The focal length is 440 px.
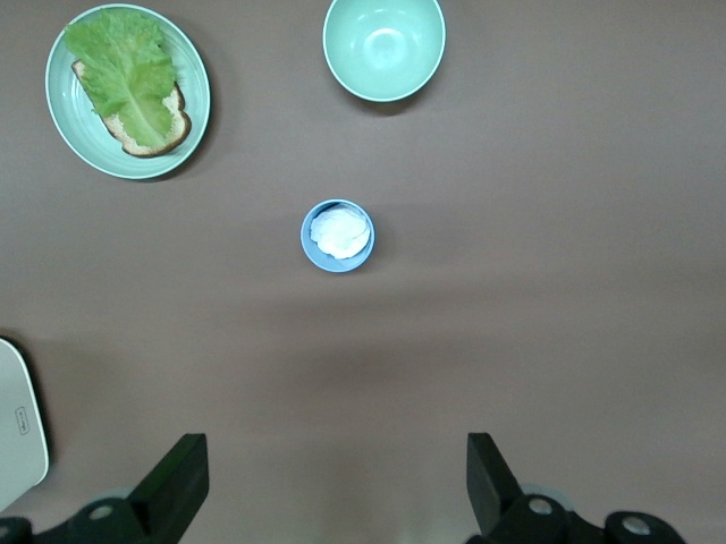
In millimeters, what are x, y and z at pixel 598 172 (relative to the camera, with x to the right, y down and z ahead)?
(291, -131, 547)

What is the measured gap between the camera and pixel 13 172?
0.568m

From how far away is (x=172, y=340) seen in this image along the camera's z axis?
23.81 inches

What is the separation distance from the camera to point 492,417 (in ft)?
2.010

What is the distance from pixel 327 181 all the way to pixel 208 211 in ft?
0.526

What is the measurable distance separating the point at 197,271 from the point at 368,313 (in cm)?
23.4

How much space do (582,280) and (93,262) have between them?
651 millimetres

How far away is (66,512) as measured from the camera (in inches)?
26.06

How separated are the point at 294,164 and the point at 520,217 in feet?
0.968

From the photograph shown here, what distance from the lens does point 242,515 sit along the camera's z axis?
25.74 inches

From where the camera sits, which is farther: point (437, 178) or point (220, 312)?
point (220, 312)

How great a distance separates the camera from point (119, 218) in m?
0.575

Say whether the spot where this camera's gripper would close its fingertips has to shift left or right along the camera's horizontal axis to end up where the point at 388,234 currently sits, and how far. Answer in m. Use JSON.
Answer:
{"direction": "right", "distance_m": 0.039}

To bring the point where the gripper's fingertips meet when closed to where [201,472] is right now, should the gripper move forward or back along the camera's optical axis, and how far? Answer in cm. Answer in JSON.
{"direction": "back", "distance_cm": 1.9}

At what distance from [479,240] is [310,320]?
9.70 inches

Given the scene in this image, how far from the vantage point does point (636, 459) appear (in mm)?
618

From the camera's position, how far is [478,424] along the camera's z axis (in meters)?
0.615

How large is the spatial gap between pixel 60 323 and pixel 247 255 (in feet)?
0.935

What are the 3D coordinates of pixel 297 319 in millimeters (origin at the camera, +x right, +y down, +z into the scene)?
(-93, 57, 594)

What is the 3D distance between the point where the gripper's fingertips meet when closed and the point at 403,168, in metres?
0.441

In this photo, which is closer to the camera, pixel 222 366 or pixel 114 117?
pixel 114 117

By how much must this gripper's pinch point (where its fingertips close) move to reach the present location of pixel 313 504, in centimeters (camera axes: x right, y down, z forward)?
(-6.8, 27.5, 48.3)

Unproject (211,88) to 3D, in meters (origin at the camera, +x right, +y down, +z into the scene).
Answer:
(-0.192, -0.234, 0.542)

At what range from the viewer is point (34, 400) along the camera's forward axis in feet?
2.013

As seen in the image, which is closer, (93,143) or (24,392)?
(93,143)
